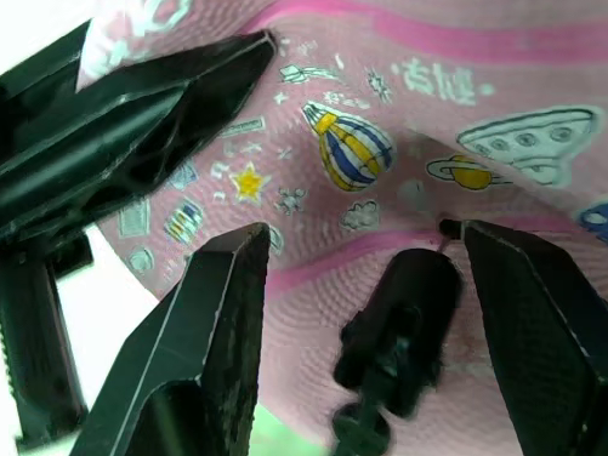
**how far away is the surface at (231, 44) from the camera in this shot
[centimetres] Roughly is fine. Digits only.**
9

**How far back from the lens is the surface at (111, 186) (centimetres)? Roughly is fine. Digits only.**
10

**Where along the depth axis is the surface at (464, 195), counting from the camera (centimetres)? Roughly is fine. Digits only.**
11

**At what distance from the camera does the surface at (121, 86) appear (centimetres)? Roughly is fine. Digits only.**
9

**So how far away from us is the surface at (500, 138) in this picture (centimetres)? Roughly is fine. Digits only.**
7

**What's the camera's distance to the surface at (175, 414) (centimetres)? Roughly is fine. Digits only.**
6

